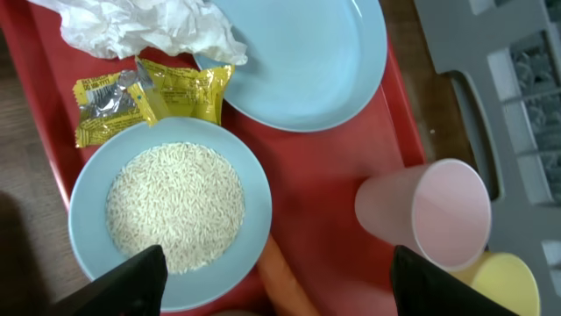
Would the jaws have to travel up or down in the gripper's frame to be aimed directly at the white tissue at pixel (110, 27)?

Up.

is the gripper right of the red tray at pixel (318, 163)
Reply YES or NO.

NO.

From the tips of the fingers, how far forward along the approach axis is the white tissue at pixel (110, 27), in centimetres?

12.6 centimetres.

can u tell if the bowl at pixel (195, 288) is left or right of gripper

Left.

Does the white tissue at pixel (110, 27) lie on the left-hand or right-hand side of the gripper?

Left.

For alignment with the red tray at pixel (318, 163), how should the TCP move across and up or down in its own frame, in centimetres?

3.5 centimetres to the right, 4.6 centimetres down.

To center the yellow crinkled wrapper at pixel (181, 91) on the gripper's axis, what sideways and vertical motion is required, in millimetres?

67 millimetres to the left, 28 millimetres up.

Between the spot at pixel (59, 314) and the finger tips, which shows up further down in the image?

The spot at pixel (59, 314).

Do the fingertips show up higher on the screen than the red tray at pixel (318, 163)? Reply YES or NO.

NO.

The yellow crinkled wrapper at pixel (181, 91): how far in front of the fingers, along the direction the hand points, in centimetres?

12.4 centimetres.

